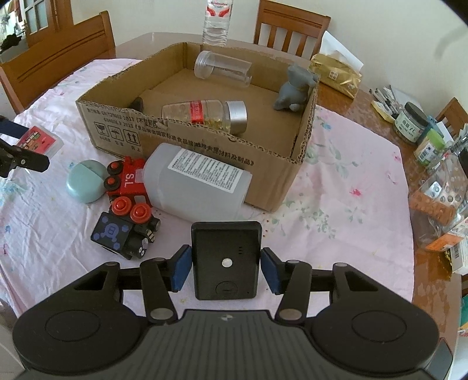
Not the length, the width: how wide is the white jug? Round it. Spell it out.
Eight centimetres.
distance from camera to the cardboard box? Round it. Spell it out.
Eighteen centimetres.
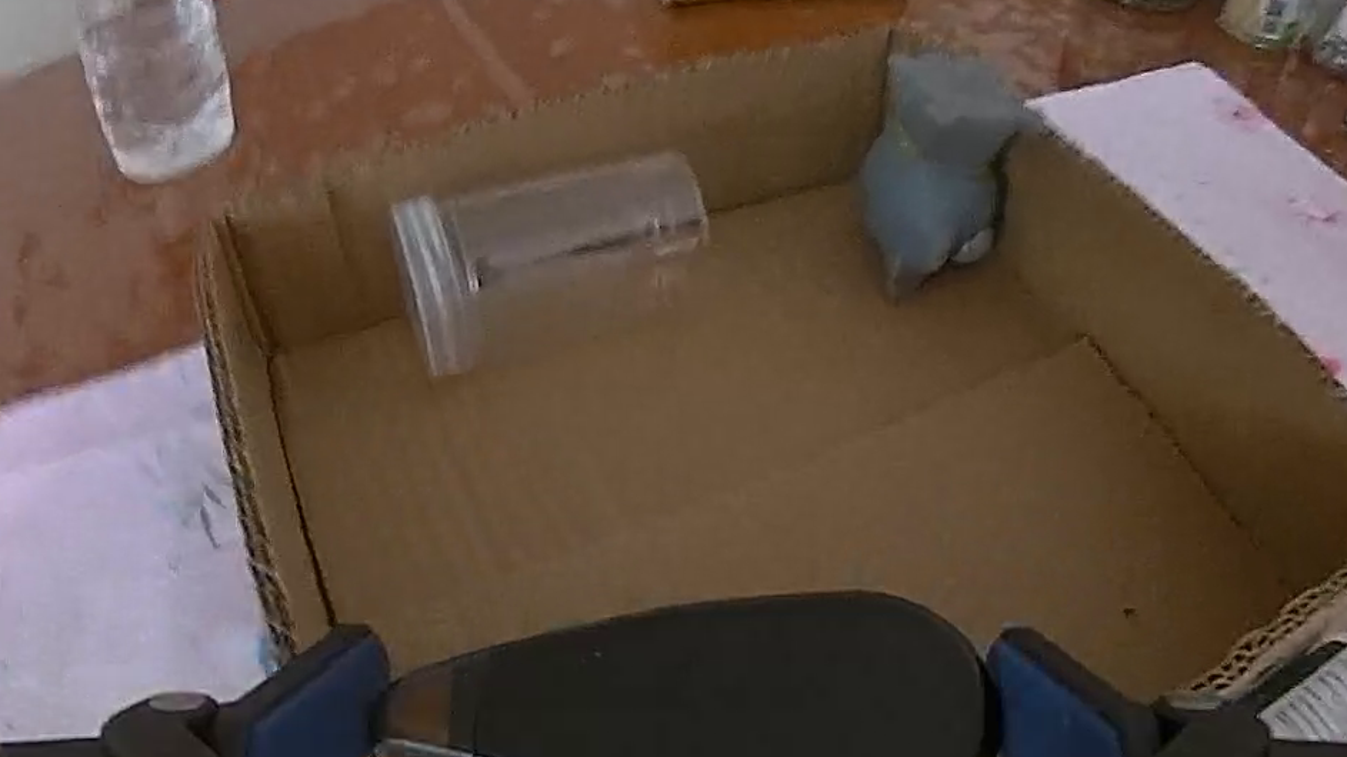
Not the length, the width: how wide is the grey figurine? Round it. Spell it out.
Five centimetres.
distance from camera to the open cardboard box? Round it. Spell it out.
Twenty-four centimetres.
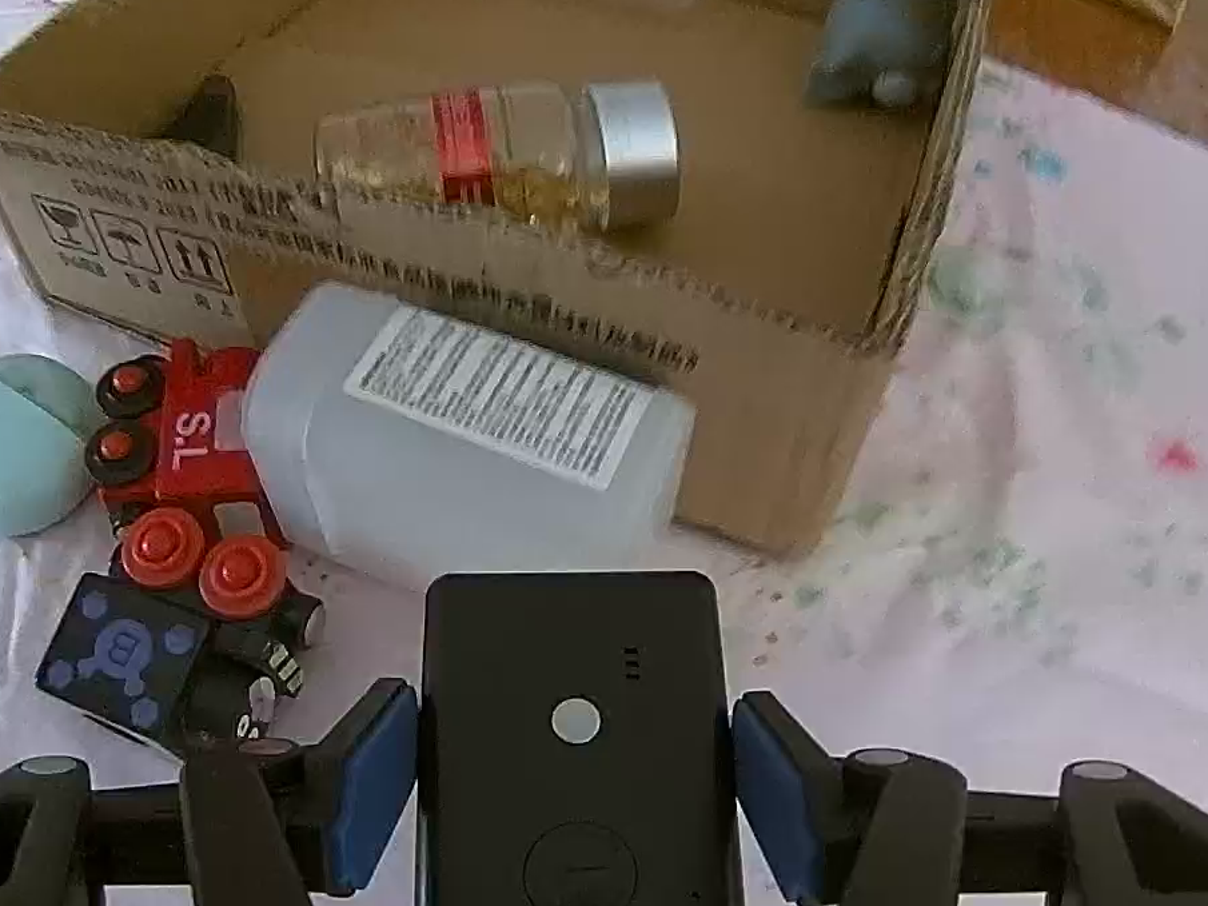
distance from camera to the red toy train? Round it. Spell it out.
Twenty-two centimetres.
